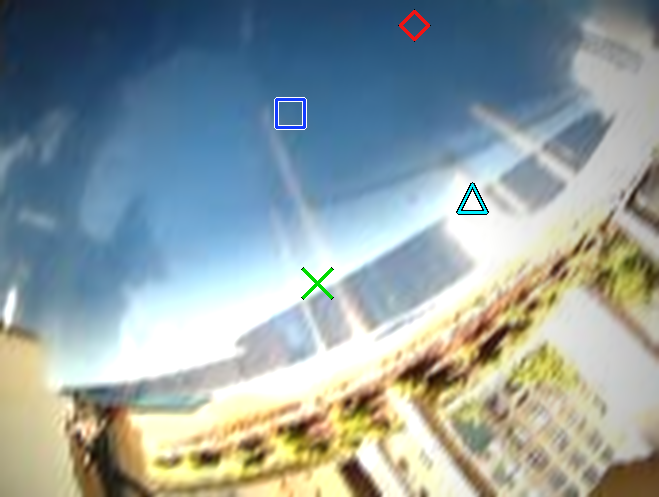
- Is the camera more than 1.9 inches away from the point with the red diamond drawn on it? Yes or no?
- yes
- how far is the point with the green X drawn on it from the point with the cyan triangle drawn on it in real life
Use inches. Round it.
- roughly 5 inches
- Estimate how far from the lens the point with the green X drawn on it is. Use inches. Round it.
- roughly 8 inches
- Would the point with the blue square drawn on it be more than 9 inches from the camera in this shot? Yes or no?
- no
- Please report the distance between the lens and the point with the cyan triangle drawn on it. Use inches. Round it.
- roughly 9 inches
